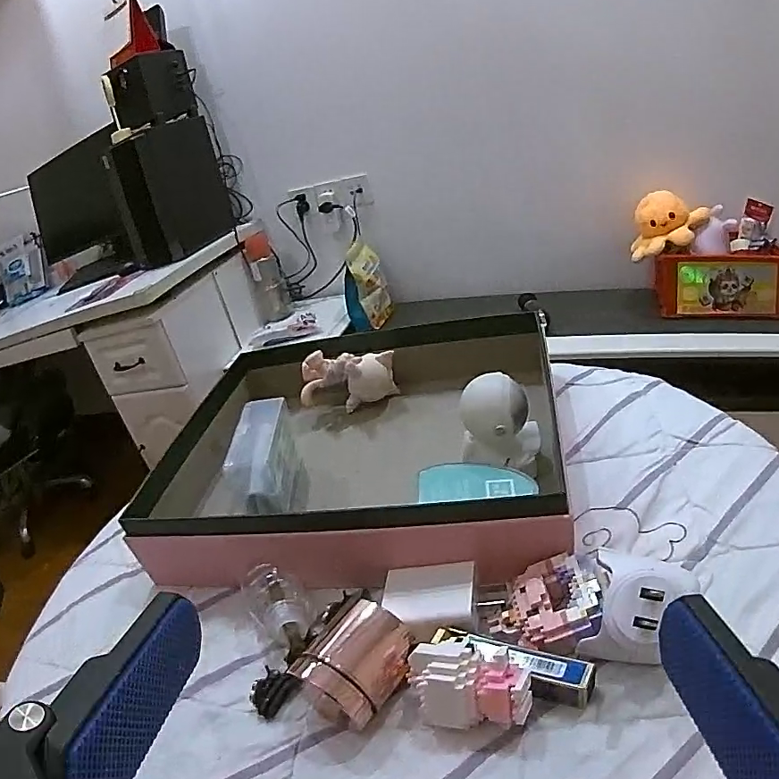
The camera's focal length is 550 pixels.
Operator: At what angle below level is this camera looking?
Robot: 28°
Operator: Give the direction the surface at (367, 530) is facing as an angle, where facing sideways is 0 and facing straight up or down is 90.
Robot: 9°
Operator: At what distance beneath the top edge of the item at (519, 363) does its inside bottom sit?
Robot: 5 centimetres
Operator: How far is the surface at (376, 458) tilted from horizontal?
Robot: 1°
